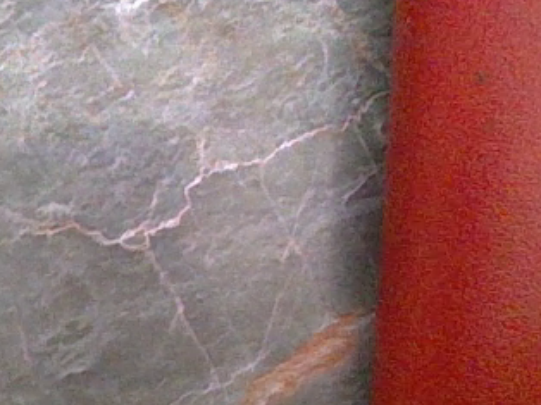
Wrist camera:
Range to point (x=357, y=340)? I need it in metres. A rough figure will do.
Around 0.10m.
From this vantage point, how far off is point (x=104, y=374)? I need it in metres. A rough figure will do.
Around 0.09m.
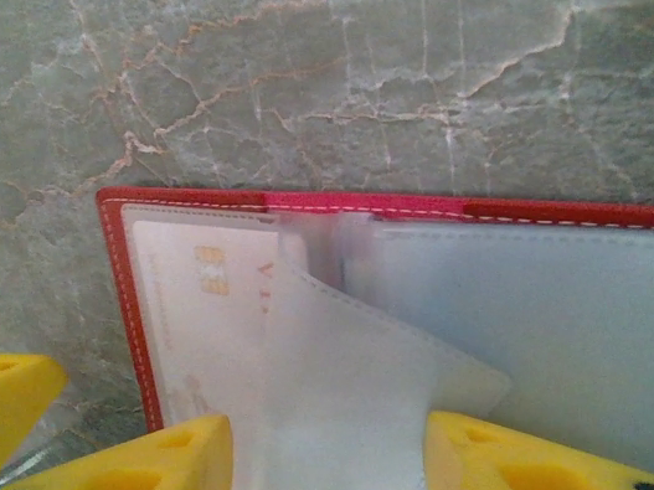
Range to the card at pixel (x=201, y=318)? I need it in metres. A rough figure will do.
Around 0.13m.
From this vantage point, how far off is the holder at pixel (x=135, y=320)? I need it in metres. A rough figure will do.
Around 0.15m.
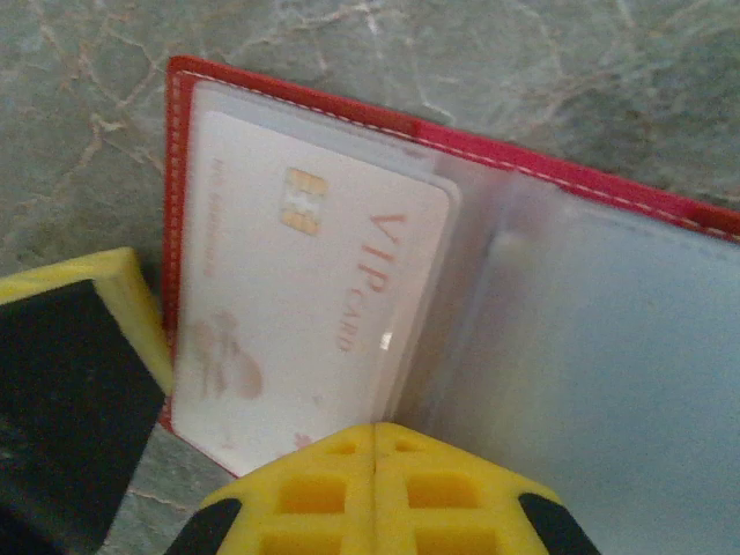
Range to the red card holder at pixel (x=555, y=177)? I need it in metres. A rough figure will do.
Around 0.07m.
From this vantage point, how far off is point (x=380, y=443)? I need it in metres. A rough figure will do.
Around 0.08m.
